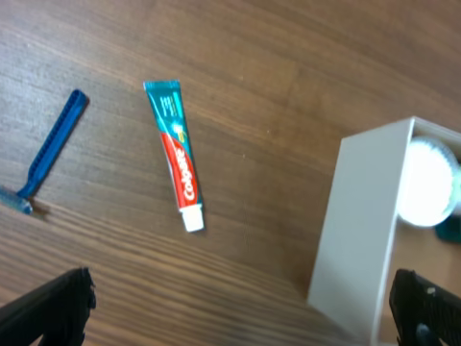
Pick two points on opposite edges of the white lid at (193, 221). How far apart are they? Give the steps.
Real size ≈ 2.3 cm
Opposite edges: (190, 206), (195, 230)
Size in the image = √((195 − 190)² + (230 − 206)²) = 25 px
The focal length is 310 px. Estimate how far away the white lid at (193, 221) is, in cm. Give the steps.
Depth = focal length × real size / size in the image = 310 × 2.3 / 25 = 28.5 cm
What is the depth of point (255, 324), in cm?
31.4
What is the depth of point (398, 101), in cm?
37.8
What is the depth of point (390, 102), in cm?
37.5
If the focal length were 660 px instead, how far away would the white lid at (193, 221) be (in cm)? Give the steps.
Depth = focal length × real size / size in the image = 660 × 2.3 / 25 = 60.7 cm
